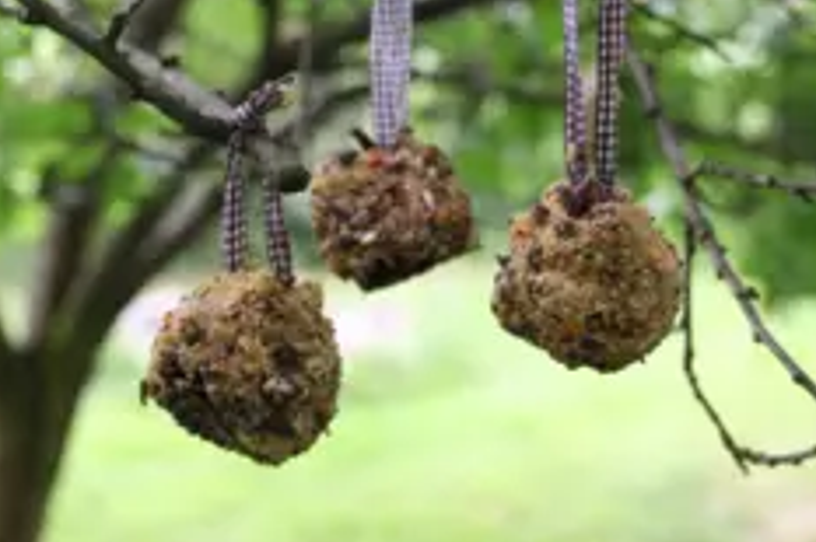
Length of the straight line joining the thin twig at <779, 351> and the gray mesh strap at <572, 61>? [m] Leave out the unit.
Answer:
0.149
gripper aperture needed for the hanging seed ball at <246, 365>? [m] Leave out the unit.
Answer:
0.056
